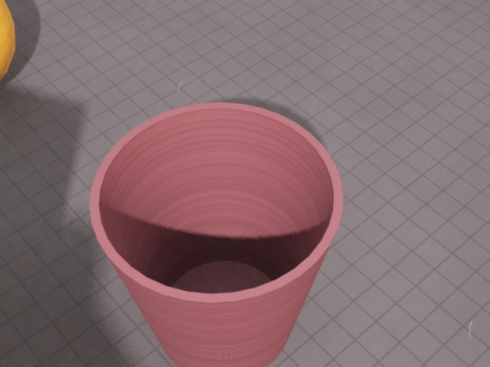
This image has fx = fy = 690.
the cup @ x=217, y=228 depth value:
301 millimeters
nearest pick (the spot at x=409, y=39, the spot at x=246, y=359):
the spot at x=246, y=359
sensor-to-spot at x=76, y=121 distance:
377 millimeters
